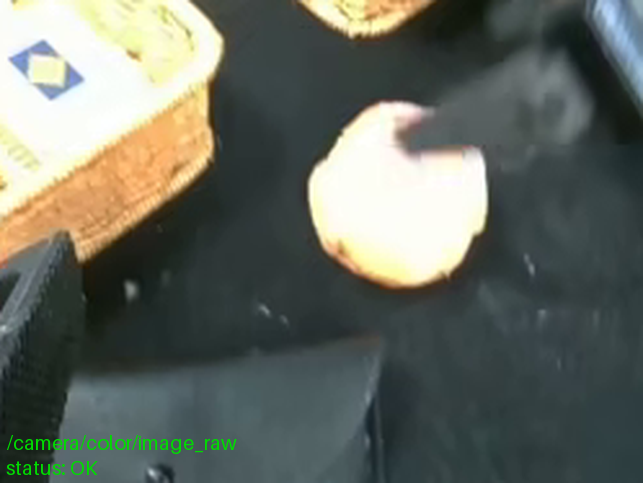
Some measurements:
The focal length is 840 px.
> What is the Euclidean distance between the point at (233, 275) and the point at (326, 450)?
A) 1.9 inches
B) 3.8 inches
B
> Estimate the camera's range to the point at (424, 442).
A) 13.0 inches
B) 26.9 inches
A
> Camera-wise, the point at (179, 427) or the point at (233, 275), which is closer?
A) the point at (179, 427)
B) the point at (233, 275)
A
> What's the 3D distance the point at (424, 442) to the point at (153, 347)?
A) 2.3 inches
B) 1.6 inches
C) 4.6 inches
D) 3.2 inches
C
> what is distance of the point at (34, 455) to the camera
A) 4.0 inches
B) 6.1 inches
A
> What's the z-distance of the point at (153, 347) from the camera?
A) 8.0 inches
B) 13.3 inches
B
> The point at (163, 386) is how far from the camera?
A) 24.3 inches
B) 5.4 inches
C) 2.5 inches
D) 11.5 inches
D
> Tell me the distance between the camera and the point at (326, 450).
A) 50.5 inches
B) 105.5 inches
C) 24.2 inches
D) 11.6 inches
D
